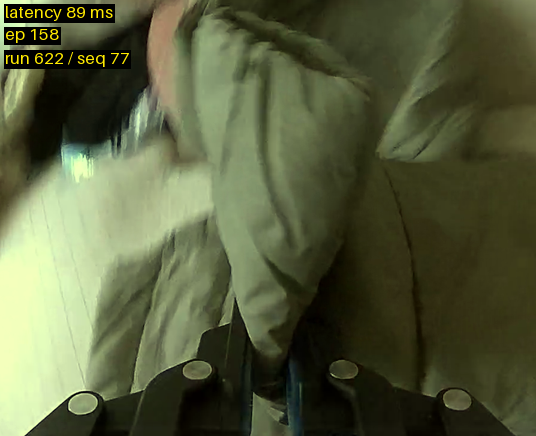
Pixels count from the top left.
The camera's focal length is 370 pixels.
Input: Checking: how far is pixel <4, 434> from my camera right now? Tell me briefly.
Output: Estimated at 32.3 centimetres.
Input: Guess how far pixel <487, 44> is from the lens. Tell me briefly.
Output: 32.2 centimetres.
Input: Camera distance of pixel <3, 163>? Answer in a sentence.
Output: It's roughly 61.2 centimetres from the lens.
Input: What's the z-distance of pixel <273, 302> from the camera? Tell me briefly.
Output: Estimated at 9.0 centimetres.
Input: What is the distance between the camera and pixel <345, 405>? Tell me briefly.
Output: 7.2 centimetres or so.
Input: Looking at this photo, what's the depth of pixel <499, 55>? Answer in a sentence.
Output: It's about 32.4 centimetres away.
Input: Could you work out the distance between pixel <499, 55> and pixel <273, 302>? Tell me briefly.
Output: Roughly 40.0 centimetres.
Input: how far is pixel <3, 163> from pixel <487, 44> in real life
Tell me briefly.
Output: Close to 84.1 centimetres.
